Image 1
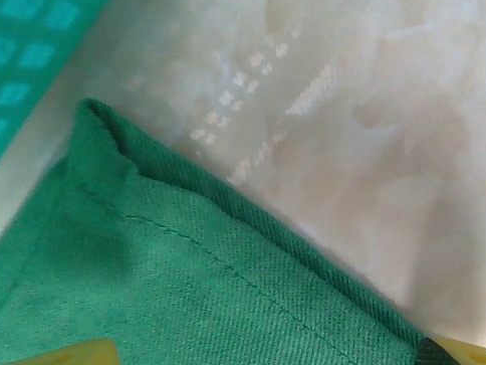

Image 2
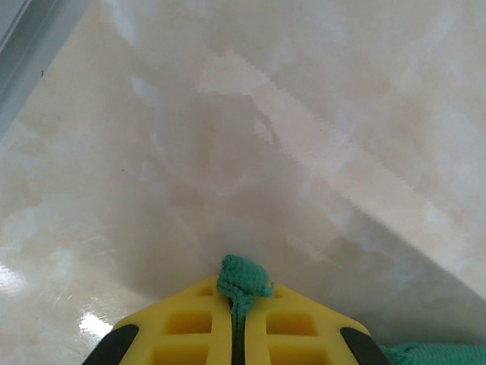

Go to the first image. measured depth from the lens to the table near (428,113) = 9.2 centimeters.
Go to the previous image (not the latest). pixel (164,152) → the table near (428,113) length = 6.7 centimeters.
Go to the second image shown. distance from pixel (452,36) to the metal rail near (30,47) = 12.9 centimeters.
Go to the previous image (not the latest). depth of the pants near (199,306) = 11.1 centimeters.
